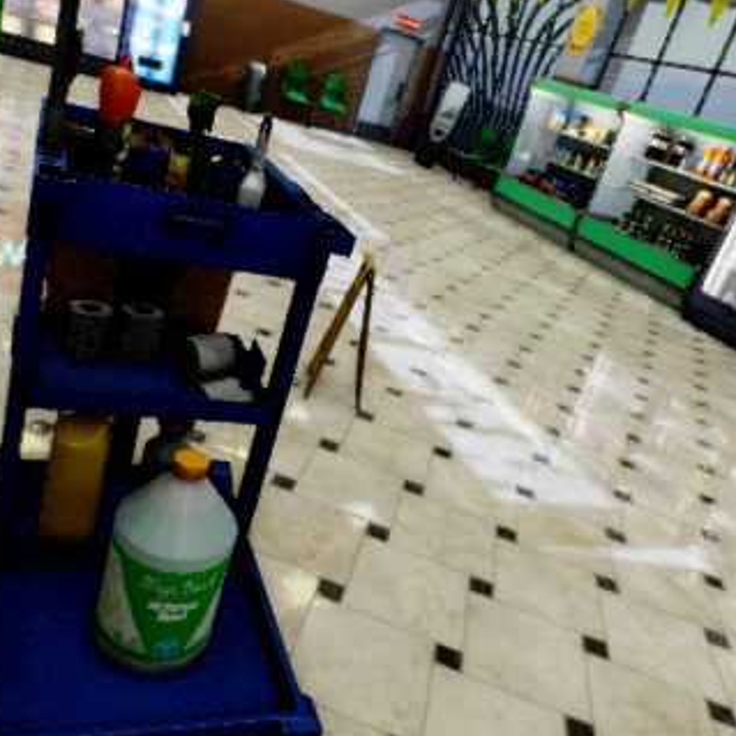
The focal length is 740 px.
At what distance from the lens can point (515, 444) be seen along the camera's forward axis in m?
4.10

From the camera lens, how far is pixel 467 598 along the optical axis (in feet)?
9.02

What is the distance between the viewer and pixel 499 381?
4.90m

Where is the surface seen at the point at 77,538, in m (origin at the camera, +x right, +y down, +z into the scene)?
(-0.88, 0.51, 2.19)

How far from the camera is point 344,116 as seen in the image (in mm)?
15763

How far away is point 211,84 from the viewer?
47.5 feet

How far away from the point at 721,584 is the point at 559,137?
986cm

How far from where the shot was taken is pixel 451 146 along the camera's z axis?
49.7 feet

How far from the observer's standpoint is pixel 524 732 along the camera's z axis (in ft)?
7.40

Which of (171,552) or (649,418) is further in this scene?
(649,418)

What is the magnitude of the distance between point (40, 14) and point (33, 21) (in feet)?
0.63

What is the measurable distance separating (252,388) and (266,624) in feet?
2.27

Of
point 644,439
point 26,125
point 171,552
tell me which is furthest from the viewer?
point 26,125

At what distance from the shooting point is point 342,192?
9.55 meters

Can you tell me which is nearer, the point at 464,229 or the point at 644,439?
the point at 644,439

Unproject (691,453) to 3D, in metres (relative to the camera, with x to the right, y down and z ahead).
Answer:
(2.02, 0.53, 4.76)

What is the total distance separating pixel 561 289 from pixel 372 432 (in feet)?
16.2

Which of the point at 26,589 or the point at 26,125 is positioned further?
the point at 26,125

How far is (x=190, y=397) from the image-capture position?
2.01 metres

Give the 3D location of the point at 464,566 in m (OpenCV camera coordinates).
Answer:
(0.37, 0.77, 2.93)

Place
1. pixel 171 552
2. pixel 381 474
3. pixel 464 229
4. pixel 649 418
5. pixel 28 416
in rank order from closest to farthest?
pixel 171 552
pixel 28 416
pixel 381 474
pixel 649 418
pixel 464 229

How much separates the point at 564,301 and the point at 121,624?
6435 millimetres

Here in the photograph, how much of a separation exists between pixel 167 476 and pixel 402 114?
15.6 meters
